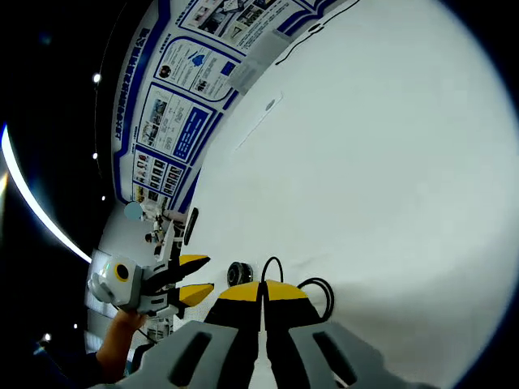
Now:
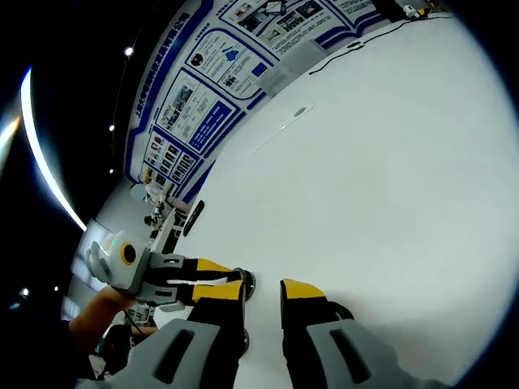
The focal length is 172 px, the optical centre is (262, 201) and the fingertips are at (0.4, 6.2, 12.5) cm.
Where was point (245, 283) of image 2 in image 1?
[244, 276]
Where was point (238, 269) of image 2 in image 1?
[235, 263]
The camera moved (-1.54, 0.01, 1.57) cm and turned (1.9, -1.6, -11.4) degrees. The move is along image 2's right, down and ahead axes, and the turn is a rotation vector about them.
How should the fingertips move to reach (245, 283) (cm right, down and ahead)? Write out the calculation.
Same point in image 1: (244, 276)
Lens distortion: small
Without the rotation = (244, 276) rotated by (-1.9, 1.6, 11.4) degrees = (233, 278)
Disparity in x = 233 - 245 = -12 px
Pixels from centre = 233 - 262 = -29 px
Depth = (focal length * move right - pixels from centre * move ahead) / disparity = (172 * (-1.54) - (-29) * 1.57) / (-12) = (-264.88 - (-45.53)) / (-12) = -219.35 / (-12) = 18.3 cm
Right of the camera ~ -2.0 cm
Down from the camera ~ 9.6 cm
From the fingertips = (right, down, depth) - fingertips = (-2.0, 9.6, 18.3) - (0.4, 6.2, 12.5) = (-2.4, 3.4, 5.8) cm
Would the fingertips close on that exact spot? no
